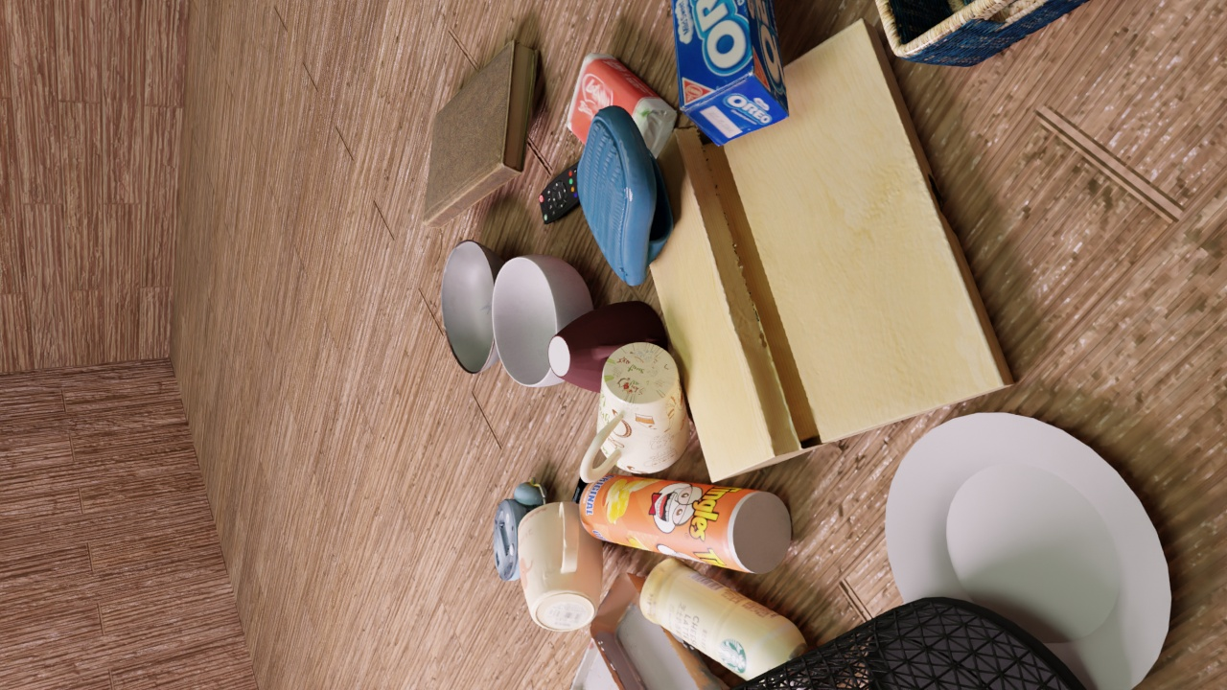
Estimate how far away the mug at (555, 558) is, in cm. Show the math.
Edges: (560, 501), (559, 632)
Real size across the line of sight ~ 12.6 cm
Apparent size = sqrt((560 - 559)**2 + (632 - 501)**2) = 131 px
Focal length ~ 880 px
Distance = focal length * real size / apparent size = 880 * 12.6 / 131 = 84.6 cm
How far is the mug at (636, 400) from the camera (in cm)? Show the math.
Edges: (641, 342), (641, 473)
Real size across the line of sight ~ 10.7 cm
Apparent size = 473 - 342 = 131 px
Distance = focal length * real size / apparent size = 880 * 10.7 / 131 = 71.9 cm
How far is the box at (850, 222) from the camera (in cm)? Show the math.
Edges: (794, 61), (911, 418)
Real size across the line of sight ~ 26.6 cm
Apparent size = sqrt((911 - 794)**2 + (418 - 61)**2) = 376 px
Distance = focal length * real size / apparent size = 880 * 26.6 / 376 = 62.3 cm
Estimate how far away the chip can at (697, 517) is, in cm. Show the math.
Edges: (578, 509), (791, 536)
Real size across the line of sight ~ 18.3 cm
Apparent size = sqrt((791 - 578)**2 + (536 - 509)**2) = 215 px
Distance = focal length * real size / apparent size = 880 * 18.3 / 215 = 74.9 cm
